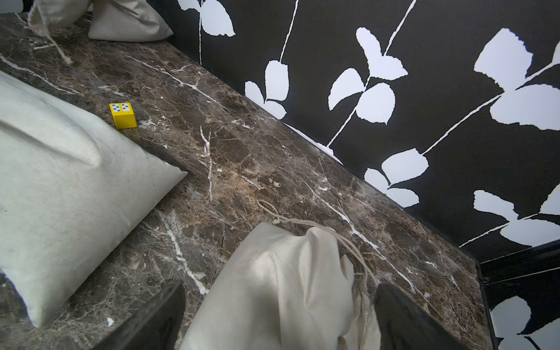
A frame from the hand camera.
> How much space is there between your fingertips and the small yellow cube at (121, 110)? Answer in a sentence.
That's about 38 cm.
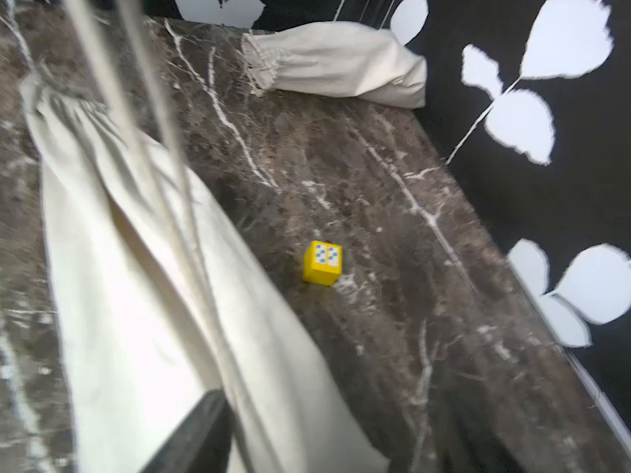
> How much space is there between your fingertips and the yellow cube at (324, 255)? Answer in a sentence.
That's about 23 cm.
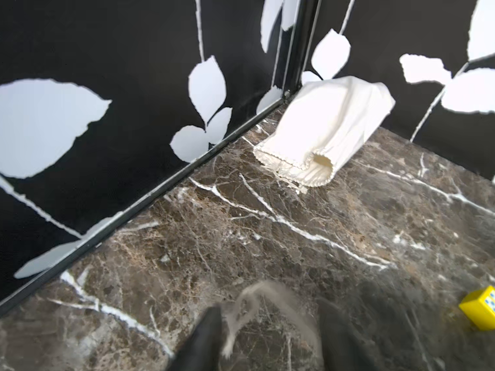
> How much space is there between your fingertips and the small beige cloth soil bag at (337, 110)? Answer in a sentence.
That's about 29 cm.
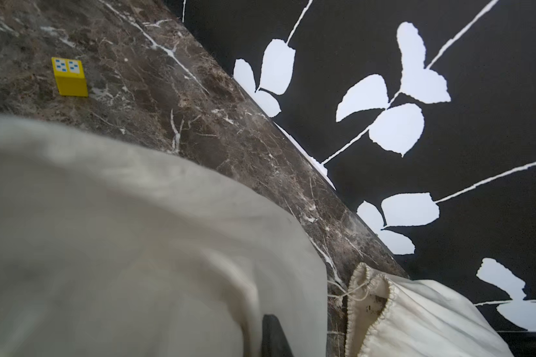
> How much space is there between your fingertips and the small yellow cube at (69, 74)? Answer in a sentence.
That's about 33 cm.
